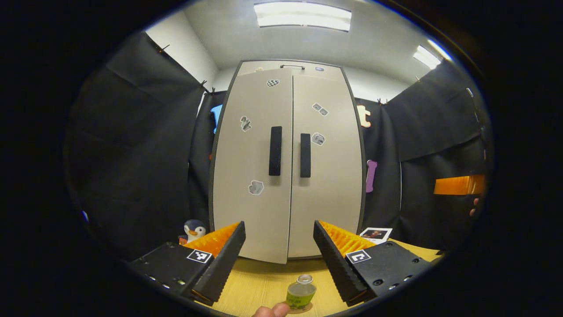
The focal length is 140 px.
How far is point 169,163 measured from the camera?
72.2 centimetres

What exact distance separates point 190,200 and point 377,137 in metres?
1.71

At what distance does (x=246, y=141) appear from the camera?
1.364 ft

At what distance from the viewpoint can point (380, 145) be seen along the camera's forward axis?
1078mm

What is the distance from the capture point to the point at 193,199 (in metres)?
0.93

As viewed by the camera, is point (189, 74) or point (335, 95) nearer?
point (335, 95)

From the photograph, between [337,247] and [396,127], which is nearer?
[337,247]

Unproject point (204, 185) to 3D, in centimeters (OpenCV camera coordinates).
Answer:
(-62.8, 21.8, 98.2)

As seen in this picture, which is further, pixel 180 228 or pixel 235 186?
pixel 180 228

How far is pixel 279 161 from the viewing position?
1.219 ft

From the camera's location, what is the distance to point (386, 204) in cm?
103.0

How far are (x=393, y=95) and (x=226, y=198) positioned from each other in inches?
117.63

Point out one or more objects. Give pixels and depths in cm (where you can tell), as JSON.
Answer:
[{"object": "small plush penguin", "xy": [193, 230], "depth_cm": 44.5}, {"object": "tall beige two-door cabinet", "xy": [289, 162], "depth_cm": 39.2}, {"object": "round brown coaster", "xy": [304, 309]}]

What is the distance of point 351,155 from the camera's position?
0.43 meters

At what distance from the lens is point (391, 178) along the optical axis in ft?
3.43

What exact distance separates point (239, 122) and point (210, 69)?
2.30 m

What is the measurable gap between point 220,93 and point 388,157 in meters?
1.76

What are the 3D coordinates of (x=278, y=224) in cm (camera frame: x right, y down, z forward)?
(-1.8, 20.3, 36.5)
